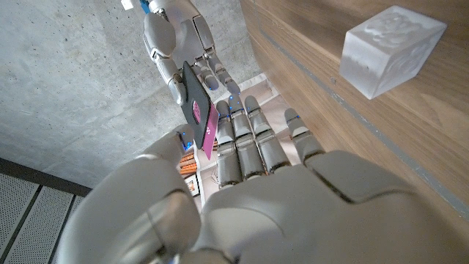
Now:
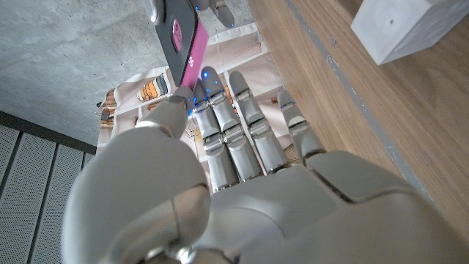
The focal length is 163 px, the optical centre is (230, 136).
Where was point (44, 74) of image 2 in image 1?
[97, 143]
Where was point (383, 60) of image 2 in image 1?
[373, 95]
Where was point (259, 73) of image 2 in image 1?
[273, 114]
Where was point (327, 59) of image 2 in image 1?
[332, 95]
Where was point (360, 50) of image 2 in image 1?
hidden
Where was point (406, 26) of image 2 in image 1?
[379, 70]
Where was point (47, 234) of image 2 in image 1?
out of view
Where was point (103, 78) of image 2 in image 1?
[140, 140]
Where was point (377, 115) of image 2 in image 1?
[392, 138]
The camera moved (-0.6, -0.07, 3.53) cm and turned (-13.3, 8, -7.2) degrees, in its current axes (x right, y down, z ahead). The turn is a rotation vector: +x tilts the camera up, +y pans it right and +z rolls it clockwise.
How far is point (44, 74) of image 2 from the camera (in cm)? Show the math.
Same point in image 1: (97, 143)
Lens distortion: small, but non-square pixels can throw off triangulation
Depth by eye ≈ 84.0 cm
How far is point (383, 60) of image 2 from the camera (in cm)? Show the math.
Same point in image 1: (373, 95)
Lens distortion: small, but non-square pixels can throw off triangulation
Depth by eye ≈ 15.3 cm
